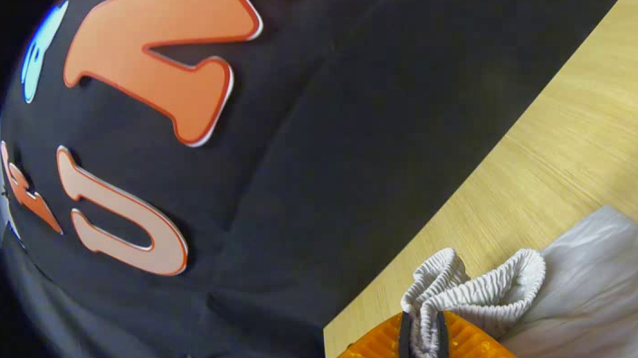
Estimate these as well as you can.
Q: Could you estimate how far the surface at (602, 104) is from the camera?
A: around 0.182 metres
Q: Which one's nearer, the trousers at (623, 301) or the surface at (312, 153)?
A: the trousers at (623, 301)
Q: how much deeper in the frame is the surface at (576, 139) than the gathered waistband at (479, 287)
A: around 0.068 metres
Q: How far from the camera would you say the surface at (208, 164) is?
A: around 0.376 metres
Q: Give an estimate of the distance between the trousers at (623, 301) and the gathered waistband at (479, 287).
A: around 0.099 metres
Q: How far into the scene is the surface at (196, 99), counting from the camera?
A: around 0.329 metres
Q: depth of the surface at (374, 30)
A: around 0.287 metres
